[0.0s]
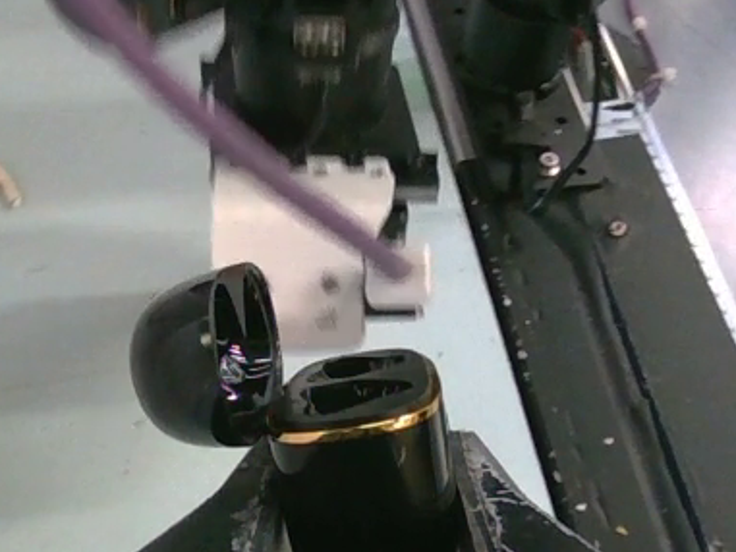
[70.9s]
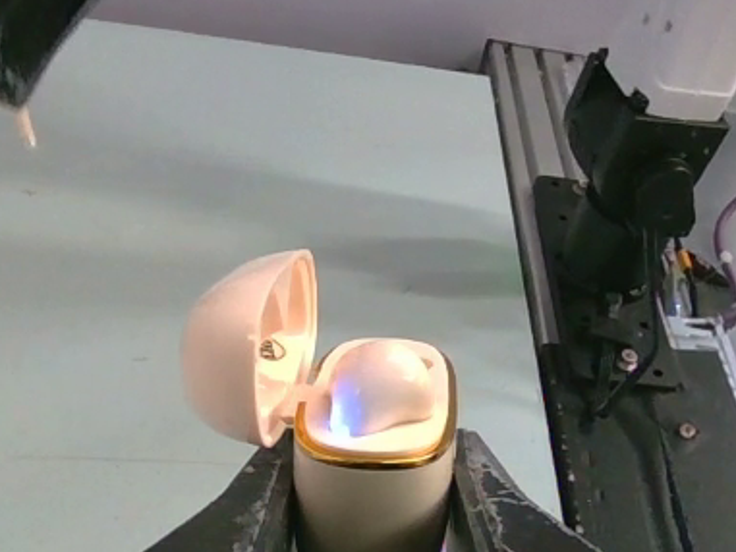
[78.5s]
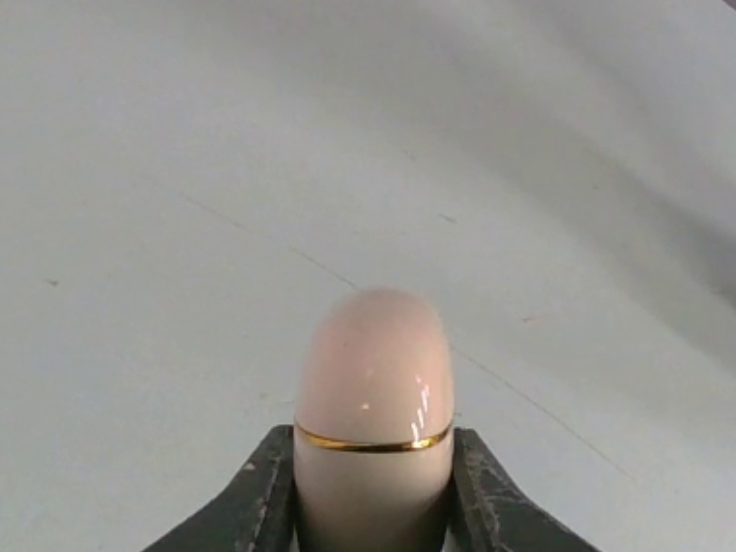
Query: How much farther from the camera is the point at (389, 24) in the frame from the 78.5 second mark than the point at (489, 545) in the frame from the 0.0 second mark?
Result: 38.9 centimetres
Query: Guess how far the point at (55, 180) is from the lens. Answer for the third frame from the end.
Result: 46.8 centimetres
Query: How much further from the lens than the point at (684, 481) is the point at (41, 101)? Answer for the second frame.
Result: 17.6 centimetres
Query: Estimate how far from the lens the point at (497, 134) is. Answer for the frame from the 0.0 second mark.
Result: 49.4 centimetres
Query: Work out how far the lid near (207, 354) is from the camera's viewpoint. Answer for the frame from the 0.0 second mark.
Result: 11.2 centimetres
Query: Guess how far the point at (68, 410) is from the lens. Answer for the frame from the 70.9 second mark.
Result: 43.1 centimetres
